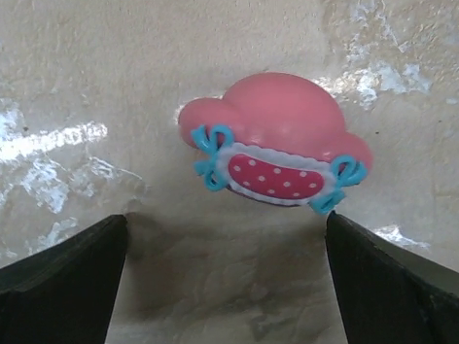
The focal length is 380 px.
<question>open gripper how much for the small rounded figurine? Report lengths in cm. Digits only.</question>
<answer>3.8</answer>
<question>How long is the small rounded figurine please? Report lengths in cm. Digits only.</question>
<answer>5.5</answer>
